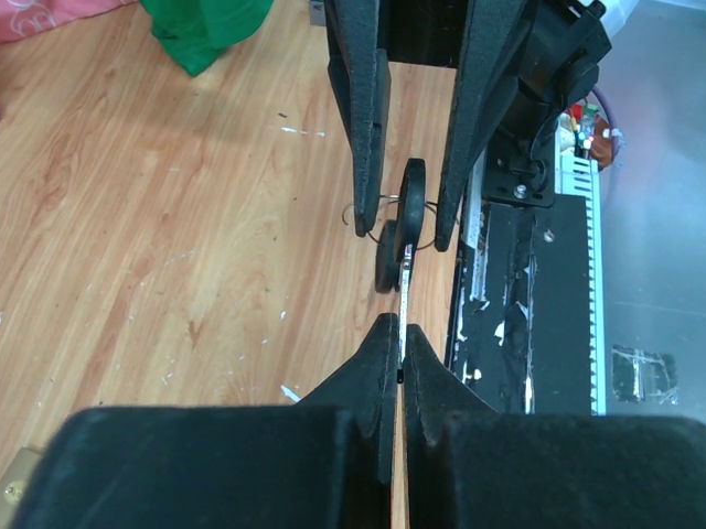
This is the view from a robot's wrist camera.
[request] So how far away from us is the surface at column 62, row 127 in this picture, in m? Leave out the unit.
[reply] 0.48
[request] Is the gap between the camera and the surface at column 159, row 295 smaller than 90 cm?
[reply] yes
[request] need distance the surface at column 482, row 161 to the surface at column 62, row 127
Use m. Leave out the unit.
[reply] 0.40
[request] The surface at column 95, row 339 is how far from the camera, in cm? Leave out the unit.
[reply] 39
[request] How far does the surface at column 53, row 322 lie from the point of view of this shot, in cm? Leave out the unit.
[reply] 40
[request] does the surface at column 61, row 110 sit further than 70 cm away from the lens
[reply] no
